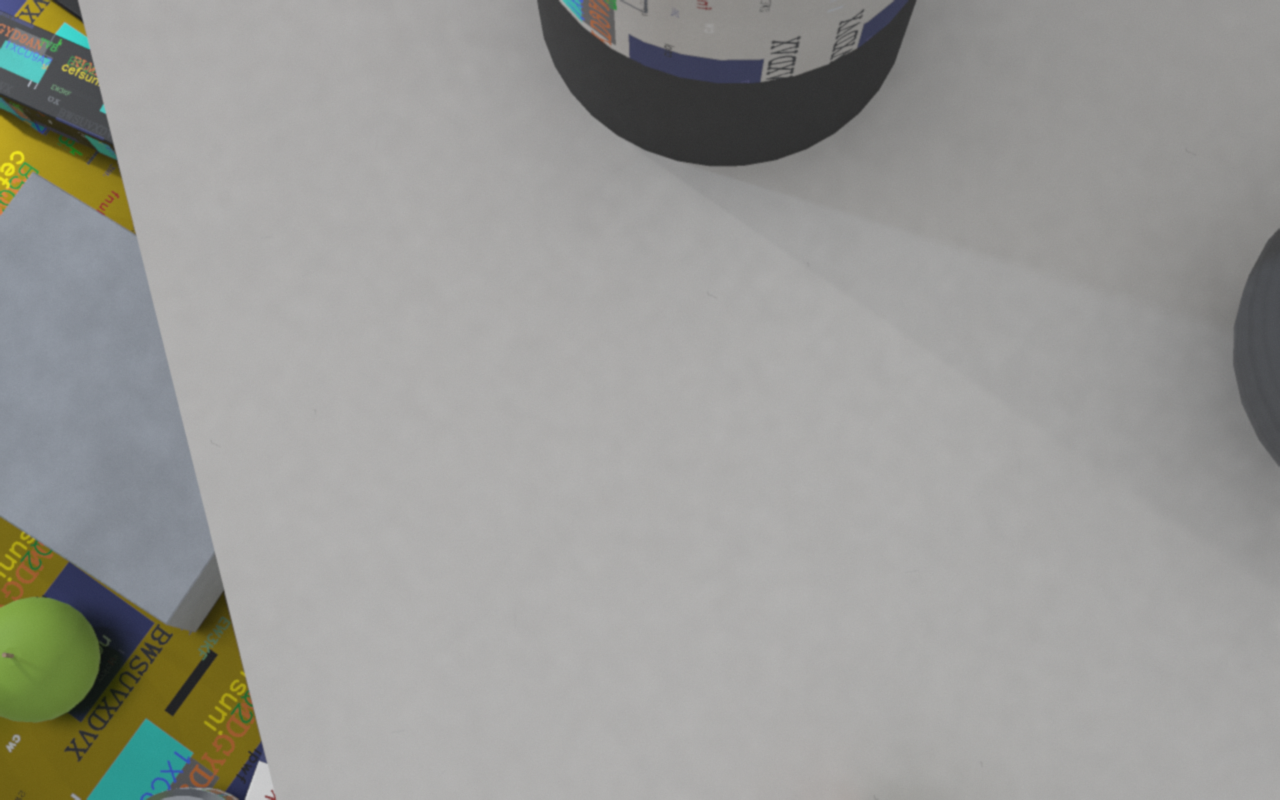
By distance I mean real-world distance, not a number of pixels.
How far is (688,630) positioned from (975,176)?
0.349 ft

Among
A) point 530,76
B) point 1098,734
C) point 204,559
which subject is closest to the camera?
point 1098,734

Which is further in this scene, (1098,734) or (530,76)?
(530,76)

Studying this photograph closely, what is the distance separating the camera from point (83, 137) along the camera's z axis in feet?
3.148

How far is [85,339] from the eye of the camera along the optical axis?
2.936ft

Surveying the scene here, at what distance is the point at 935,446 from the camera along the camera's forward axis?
0.981ft

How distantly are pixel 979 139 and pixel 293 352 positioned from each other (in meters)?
0.142

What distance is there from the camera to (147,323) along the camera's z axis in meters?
0.897

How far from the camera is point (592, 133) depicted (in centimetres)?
31.4

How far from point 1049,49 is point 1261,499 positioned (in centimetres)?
9.9

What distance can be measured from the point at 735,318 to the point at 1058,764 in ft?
0.337

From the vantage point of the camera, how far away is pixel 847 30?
264 mm

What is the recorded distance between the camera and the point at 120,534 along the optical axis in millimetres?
870

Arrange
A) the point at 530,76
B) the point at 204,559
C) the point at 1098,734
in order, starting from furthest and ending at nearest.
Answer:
the point at 204,559 → the point at 530,76 → the point at 1098,734

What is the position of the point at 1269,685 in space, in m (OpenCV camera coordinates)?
(0.116, 0.053, 0.289)

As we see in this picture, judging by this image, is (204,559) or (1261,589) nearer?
(1261,589)

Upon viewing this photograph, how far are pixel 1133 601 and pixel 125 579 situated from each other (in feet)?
2.256

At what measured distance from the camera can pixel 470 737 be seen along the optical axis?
0.288m

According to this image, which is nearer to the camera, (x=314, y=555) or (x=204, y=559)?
(x=314, y=555)

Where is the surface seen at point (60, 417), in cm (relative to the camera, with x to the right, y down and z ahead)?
(-32.8, 1.0, 88.5)

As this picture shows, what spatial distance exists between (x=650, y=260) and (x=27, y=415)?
676mm

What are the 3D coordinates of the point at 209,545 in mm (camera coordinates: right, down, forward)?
(-239, 81, 868)

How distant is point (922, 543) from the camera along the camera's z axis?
0.295 m
